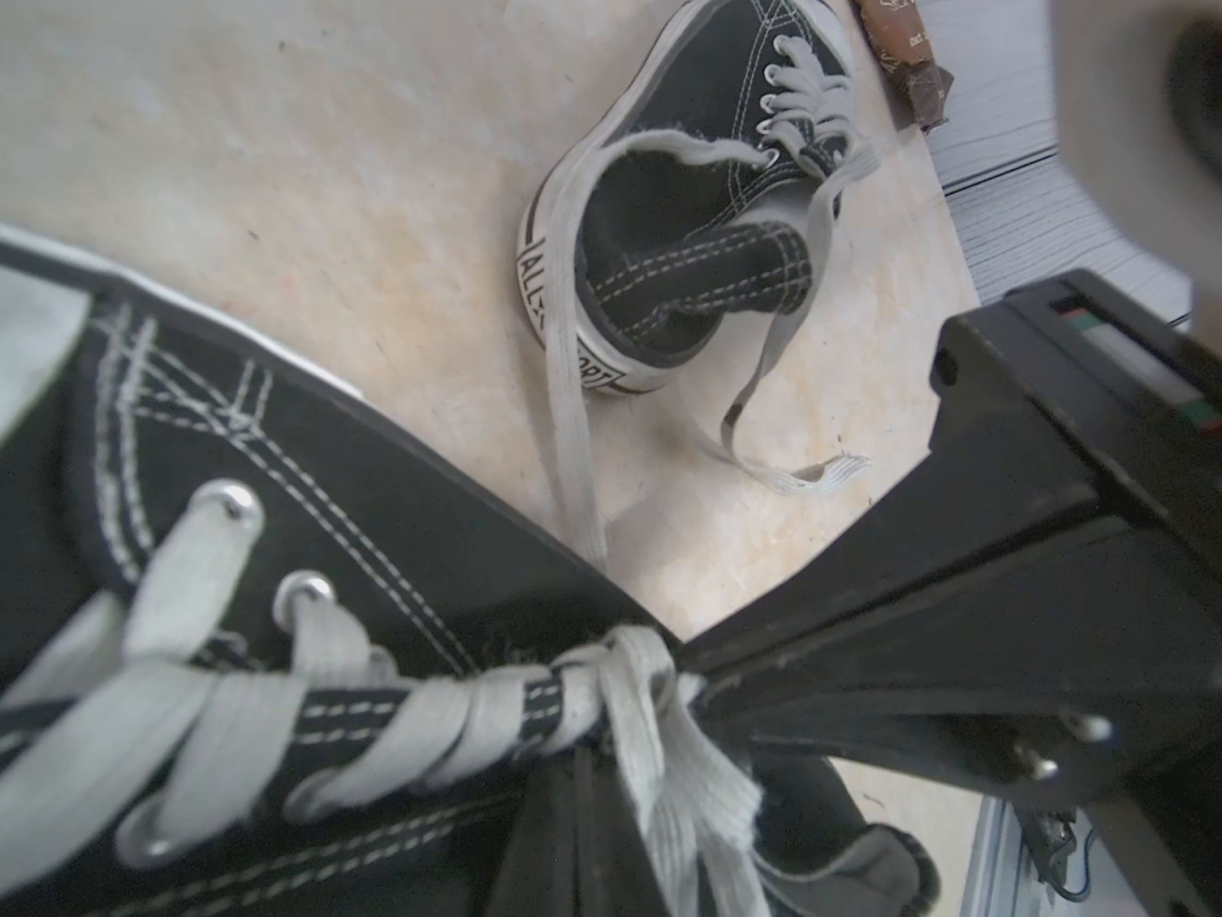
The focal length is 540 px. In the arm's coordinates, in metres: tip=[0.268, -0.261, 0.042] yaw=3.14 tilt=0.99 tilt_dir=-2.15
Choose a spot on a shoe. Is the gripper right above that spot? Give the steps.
Shoe: at (637, 261)
Where the gripper would land: (556, 766)
Offset right in the image ≈ 0.012 m
Offset up in the image ≈ 0.093 m
Image right, in the arm's axes = (cos(yaw), sin(yaw)) = (cos(3.14), sin(3.14)) = (-1.000, 0.002)
Image up, in the arm's axes = (-sin(yaw), cos(yaw)) = (-0.002, -1.000)
Move = offset right * image right + offset up * image up = 0.012 * (-1.000, 0.002) + 0.093 * (-0.002, -1.000) = (-0.012, -0.093) m
New position = tip + move = (0.268, -0.261) + (-0.012, -0.093) = (0.256, -0.354) m
Distance to move = sqrt((-0.012)^2 + (-0.093)^2) = 0.094 m
Lined up (within 0.02 m)? 0.094 >= 0.02, so no
